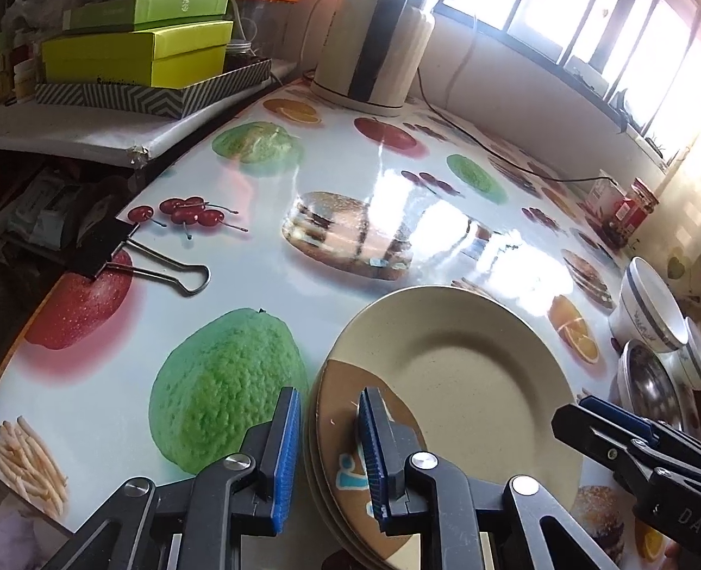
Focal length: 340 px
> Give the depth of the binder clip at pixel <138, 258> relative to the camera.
around 6.7 inches
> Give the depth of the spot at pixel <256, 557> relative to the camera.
around 3.8 inches
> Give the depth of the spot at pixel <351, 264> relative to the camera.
around 8.5 inches
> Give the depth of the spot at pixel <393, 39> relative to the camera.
around 13.6 inches
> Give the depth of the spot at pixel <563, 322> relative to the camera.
around 10.0 inches
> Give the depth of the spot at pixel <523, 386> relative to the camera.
around 6.0 inches
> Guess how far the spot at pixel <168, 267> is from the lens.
around 6.8 inches
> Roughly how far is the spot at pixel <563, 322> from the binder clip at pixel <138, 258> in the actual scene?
around 13.1 inches
